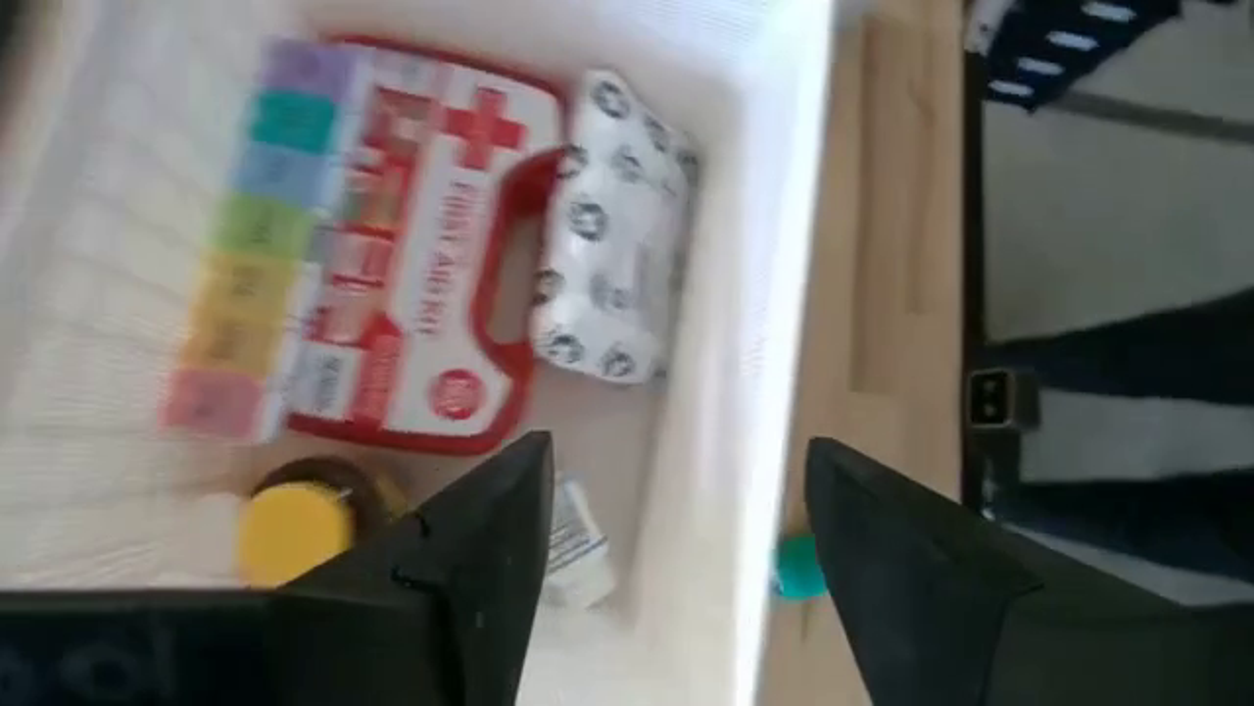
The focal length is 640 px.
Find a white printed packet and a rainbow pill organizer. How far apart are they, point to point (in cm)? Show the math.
White printed packet: pixel (618, 224), depth: about 38.9 cm
Rainbow pill organizer: pixel (247, 234), depth: about 33.6 cm
Difference across the image: about 19.7 cm
Depth difference = 38.9 - 33.6 = 5.3 cm
Distance = sqrt(difference across the image^2 + depth difference^2) = sqrt(19.7^2 + 5.3^2) = 20.4 cm
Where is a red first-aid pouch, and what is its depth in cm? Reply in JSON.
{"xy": [400, 265], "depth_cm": 37.0}
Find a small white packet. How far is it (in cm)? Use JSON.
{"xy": [578, 550], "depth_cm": 40.0}
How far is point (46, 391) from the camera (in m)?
0.248
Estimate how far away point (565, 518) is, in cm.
40.1
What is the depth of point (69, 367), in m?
0.257
